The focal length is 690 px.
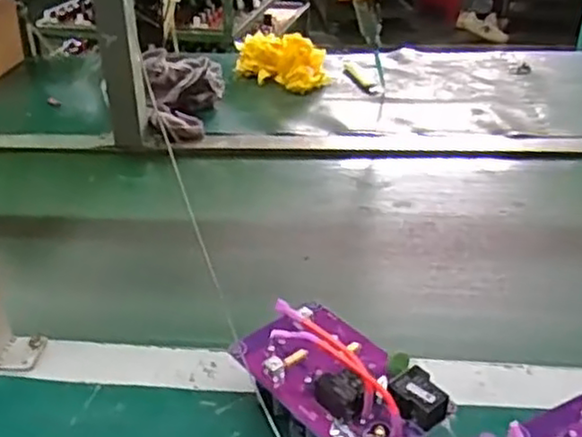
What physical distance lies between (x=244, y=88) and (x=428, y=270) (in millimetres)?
553

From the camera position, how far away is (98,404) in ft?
1.705

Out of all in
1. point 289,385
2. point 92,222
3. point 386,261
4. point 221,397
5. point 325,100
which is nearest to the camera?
point 289,385

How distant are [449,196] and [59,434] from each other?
49.7cm

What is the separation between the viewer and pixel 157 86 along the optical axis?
0.997 meters

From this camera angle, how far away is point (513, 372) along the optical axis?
1.785 ft

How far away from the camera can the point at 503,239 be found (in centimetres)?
71.9

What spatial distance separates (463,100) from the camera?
1.056 m

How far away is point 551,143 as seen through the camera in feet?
3.053

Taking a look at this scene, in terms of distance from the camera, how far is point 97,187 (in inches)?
33.04

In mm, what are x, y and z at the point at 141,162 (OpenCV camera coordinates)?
(-203, -76, 927)

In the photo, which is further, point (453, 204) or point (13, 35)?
point (13, 35)

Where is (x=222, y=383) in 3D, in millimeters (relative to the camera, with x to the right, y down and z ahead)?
(-54, 130, 541)

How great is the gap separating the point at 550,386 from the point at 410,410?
0.157 m

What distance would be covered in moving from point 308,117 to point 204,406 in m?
0.593

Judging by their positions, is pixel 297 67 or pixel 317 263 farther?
pixel 297 67

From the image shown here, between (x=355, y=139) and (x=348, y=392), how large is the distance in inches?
21.96

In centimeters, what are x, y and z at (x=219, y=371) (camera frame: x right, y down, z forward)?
(-5.8, 12.2, 55.0)

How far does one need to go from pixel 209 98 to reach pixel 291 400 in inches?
26.15

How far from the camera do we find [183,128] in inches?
37.47

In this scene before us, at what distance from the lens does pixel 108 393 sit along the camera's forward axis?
0.531 metres

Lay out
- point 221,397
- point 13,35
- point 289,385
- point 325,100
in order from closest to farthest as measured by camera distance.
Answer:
point 289,385, point 221,397, point 325,100, point 13,35
